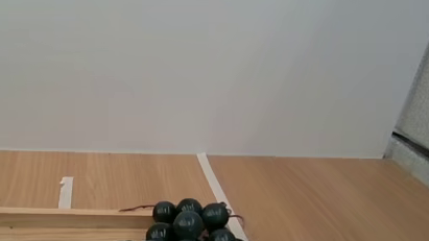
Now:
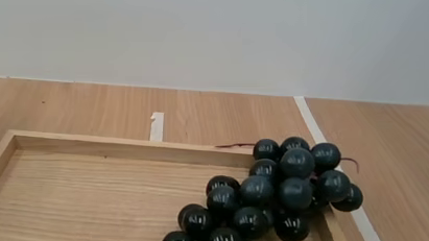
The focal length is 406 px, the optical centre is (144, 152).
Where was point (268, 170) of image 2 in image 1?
[163, 233]
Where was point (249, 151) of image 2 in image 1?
[150, 213]
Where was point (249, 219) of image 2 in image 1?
out of view
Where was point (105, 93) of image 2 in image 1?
[15, 160]
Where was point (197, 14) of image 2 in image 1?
[101, 82]
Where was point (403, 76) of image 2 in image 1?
[288, 132]
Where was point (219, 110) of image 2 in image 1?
[127, 171]
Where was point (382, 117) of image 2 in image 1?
[274, 170]
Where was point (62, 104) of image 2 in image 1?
out of view
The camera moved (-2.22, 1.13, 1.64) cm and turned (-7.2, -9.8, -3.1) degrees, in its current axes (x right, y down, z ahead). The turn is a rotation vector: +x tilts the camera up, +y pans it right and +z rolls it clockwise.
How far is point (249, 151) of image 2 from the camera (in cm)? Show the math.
In image 1: (150, 213)
Lens distortion: small
With the camera's turn undone = (150, 213) rotated by (7.2, 9.8, 3.1) degrees = (218, 164)
Disparity in x = 218 - 249 = -31 px
Pixels from centre = 218 - 144 = 74 px
Depth = (focal length * move right - pixels from centre * move ahead) / disparity = (406 * (-2.22) - 74 * 1.64) / (-31) = (-901.32 - 121.36) / (-31) = -1022.68 / (-31) = 33.0 cm
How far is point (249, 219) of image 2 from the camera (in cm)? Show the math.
In image 1: out of view, so can't triangulate
Depth: about 23.6 cm
